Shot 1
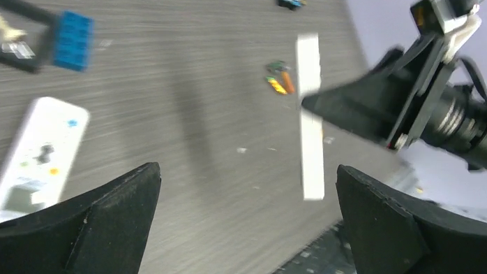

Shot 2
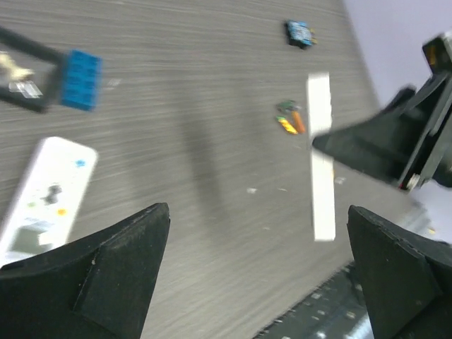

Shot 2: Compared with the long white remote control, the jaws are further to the right in the image.
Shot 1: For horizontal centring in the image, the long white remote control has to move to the right.
